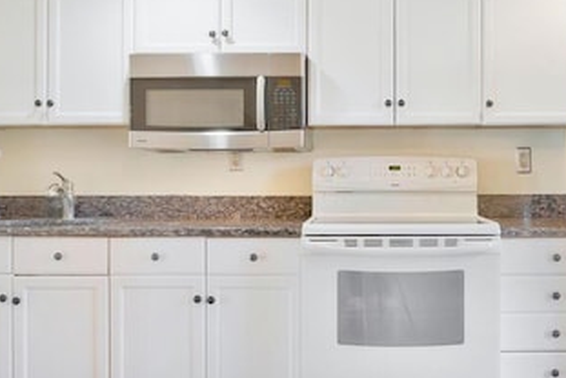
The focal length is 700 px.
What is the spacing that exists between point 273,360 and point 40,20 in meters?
1.80

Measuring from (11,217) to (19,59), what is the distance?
0.80 m

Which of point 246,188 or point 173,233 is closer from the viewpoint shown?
point 173,233

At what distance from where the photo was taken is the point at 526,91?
9.71 ft

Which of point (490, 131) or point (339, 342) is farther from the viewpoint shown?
point (490, 131)

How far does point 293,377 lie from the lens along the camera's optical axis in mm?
2870

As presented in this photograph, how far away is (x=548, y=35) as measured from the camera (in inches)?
115

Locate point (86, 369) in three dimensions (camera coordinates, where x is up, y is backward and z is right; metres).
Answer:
(-0.72, -2.98, -0.77)

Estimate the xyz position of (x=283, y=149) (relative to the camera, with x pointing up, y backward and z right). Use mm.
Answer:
(183, -3292, 7)

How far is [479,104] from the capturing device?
299cm

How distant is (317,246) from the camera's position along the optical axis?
2.71m

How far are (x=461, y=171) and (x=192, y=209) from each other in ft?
4.32

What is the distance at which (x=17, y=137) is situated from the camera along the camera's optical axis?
364 cm

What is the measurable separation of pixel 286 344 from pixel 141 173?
3.97ft

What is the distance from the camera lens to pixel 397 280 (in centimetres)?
270

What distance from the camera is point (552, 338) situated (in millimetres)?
2718

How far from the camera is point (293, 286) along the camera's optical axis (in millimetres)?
2873

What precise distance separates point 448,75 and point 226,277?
1.28m

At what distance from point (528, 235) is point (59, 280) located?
6.23ft

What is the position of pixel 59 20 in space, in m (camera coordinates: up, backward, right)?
(0.74, -3.24, -0.97)
